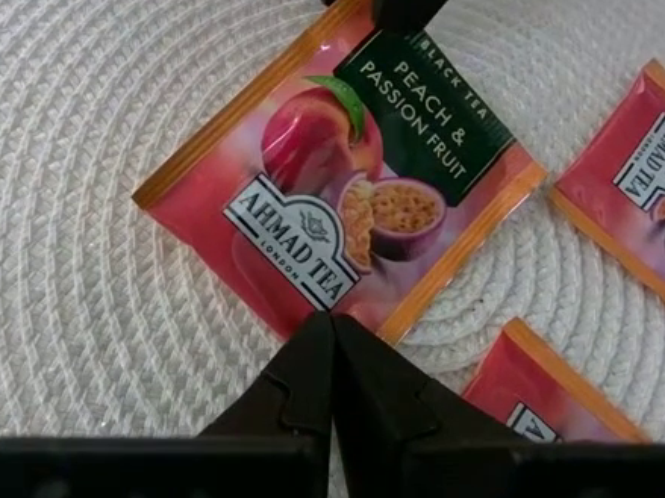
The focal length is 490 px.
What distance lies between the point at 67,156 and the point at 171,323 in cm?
4.7

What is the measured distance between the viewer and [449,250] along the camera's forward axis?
0.386 feet

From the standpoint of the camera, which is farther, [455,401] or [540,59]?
[540,59]

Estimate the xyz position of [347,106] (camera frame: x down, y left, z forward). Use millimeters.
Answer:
(-32, -3, 112)

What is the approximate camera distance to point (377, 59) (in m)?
0.114

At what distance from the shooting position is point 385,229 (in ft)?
0.372

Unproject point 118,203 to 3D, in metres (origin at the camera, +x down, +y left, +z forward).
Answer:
(-0.011, 0.051, 0.113)

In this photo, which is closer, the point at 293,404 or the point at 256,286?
the point at 293,404

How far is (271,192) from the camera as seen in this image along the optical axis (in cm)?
10.7

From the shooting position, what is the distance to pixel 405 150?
4.51 inches

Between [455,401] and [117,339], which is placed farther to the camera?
[117,339]

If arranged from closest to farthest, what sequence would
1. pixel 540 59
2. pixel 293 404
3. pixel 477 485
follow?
1. pixel 477 485
2. pixel 293 404
3. pixel 540 59

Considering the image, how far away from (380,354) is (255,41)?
96mm

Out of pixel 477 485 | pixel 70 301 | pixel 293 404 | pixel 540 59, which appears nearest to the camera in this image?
pixel 477 485

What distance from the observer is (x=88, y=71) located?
0.387 feet

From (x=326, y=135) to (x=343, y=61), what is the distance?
0.018 m

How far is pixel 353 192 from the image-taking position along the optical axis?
0.366 ft

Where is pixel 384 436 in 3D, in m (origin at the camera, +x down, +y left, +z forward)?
(0.025, -0.007, 0.066)

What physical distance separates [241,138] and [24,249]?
0.178ft

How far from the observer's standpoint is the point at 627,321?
144 millimetres

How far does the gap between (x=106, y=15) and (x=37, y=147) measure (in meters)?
0.041

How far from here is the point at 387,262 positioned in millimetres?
114
